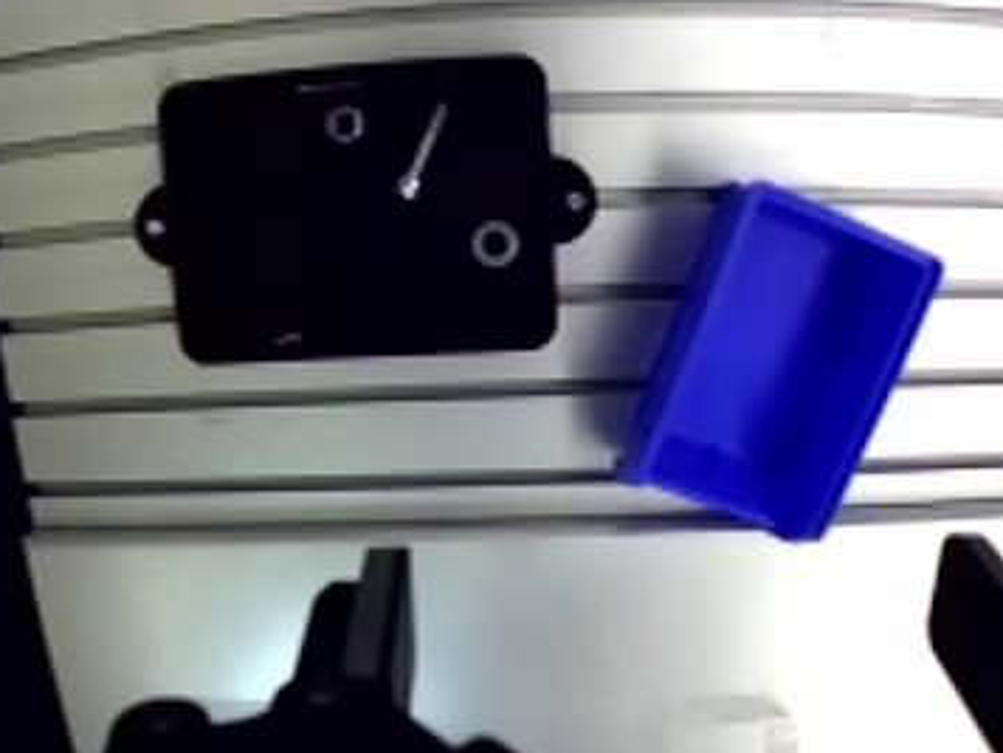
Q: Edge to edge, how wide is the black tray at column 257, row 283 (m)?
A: 0.15m.
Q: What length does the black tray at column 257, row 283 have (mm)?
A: 241mm.
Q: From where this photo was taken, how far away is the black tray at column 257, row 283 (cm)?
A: 55cm.
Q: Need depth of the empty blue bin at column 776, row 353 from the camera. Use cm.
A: 56cm.
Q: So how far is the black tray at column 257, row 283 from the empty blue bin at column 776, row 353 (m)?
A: 0.28m.
